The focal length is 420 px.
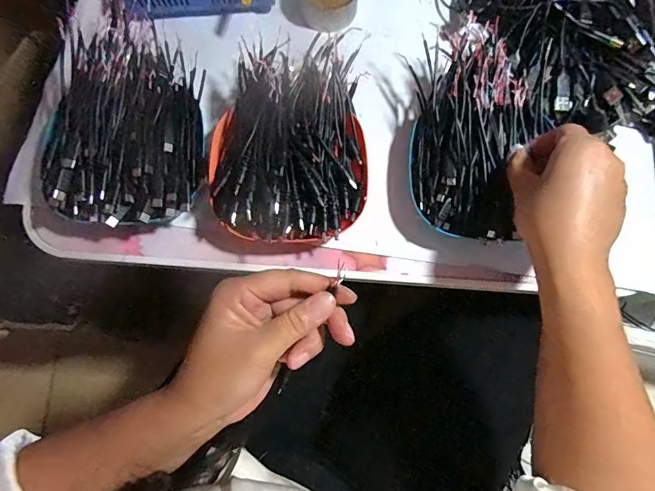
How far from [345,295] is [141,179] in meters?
0.205

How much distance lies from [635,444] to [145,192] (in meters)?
0.392

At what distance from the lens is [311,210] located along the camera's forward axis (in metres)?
0.353

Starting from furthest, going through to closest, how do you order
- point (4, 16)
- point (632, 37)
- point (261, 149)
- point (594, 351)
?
point (4, 16) > point (632, 37) > point (261, 149) > point (594, 351)

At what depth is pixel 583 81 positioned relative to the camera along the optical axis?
15.00 inches

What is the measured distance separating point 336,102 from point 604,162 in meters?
0.214

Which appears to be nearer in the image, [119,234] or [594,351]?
[594,351]

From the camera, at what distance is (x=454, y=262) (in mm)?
385

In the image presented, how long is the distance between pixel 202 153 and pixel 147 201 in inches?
2.50

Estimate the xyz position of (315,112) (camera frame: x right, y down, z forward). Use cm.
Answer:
(-1.0, -11.5, 36.8)

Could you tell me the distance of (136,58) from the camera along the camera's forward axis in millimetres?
379

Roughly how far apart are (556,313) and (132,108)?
1.221 feet

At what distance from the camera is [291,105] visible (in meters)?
0.365

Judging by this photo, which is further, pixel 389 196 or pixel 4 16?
pixel 4 16

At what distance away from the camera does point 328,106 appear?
14.67 inches

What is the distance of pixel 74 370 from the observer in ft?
3.081

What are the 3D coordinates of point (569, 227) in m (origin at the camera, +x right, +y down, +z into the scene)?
(0.162, -0.012, 0.279)

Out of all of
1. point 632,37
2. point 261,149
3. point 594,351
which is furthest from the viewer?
point 632,37

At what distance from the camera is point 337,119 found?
0.376 meters

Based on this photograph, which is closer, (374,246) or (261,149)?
(261,149)

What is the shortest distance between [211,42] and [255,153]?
0.155m

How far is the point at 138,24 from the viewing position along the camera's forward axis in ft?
1.291

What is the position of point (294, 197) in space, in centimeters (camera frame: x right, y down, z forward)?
(-2.7, -4.0, 35.0)
